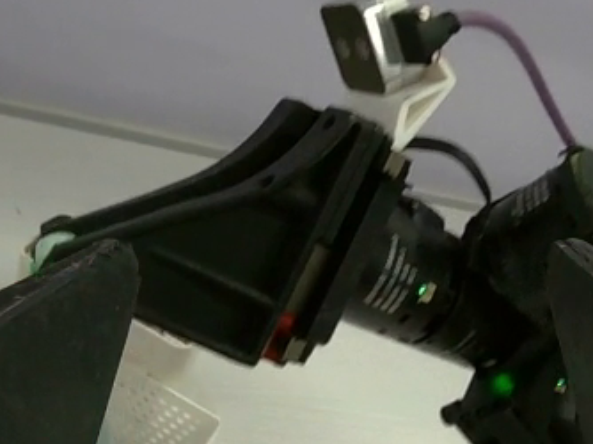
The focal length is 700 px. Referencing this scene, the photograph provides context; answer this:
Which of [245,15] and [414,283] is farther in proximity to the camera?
[245,15]

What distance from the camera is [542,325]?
0.294 metres

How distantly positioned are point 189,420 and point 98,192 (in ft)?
1.041

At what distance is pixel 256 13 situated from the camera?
2.345 ft

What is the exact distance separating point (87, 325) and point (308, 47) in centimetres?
65.0

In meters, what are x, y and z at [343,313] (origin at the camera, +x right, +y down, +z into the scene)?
(0.020, 0.037, 0.284)

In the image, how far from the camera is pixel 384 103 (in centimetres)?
27.9

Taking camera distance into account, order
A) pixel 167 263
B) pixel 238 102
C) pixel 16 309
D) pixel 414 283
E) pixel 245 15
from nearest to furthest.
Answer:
pixel 16 309 < pixel 167 263 < pixel 414 283 < pixel 245 15 < pixel 238 102

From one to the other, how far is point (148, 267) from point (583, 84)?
0.702 m

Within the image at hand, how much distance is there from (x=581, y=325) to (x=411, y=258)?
154 mm

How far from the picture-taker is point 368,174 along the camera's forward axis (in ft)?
0.844

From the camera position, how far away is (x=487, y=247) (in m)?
0.285

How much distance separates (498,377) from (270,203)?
0.450 ft

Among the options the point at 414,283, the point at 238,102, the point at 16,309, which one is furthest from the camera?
the point at 238,102

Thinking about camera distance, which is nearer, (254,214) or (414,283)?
(254,214)

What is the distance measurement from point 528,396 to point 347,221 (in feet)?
0.380

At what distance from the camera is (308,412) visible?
59.3 cm

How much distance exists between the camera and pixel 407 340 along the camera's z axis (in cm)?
30.4

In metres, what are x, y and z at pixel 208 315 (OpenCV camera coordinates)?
(-0.031, 0.033, 0.257)

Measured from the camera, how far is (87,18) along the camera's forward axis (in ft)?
2.330

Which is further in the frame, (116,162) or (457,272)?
(116,162)

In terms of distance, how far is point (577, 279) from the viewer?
129mm

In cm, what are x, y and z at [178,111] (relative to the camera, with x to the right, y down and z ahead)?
(-13.1, -12.6, 79.1)
